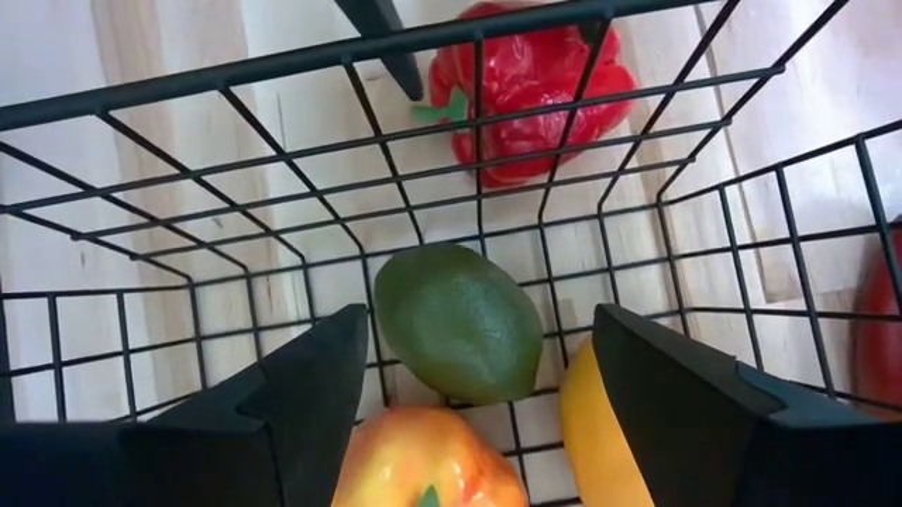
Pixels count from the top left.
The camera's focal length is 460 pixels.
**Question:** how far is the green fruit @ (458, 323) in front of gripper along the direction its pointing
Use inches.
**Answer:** 2.0in

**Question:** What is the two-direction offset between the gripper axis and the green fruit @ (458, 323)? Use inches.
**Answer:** 0.3in left; 1.1in down

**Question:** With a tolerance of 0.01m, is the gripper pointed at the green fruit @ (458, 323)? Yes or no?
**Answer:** No

